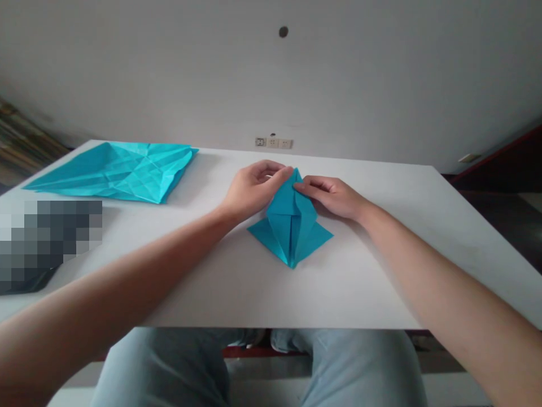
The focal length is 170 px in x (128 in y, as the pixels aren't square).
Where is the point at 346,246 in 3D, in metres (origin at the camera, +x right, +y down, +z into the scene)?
(0.123, 0.091, 0.278)

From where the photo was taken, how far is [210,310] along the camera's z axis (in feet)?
0.732

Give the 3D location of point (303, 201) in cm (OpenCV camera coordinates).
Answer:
(5.4, -0.4, 28.2)

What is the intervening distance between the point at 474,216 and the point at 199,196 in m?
0.553

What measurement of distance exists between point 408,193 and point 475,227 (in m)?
0.137

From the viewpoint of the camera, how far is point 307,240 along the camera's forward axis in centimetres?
26.9

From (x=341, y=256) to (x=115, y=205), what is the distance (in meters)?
0.385

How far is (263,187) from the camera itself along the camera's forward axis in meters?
0.250

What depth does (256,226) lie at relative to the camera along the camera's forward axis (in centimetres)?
29.8

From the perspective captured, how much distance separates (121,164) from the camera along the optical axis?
0.375 metres

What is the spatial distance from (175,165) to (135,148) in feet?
0.423

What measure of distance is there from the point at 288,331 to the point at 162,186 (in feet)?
2.324

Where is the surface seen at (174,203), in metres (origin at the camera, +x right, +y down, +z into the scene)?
(-0.173, -0.001, 0.319)

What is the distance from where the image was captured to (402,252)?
0.227m

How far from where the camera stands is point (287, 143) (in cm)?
121.1

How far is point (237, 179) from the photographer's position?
0.249 meters

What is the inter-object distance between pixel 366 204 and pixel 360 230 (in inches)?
3.03

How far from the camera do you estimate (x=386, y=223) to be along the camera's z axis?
0.243 metres
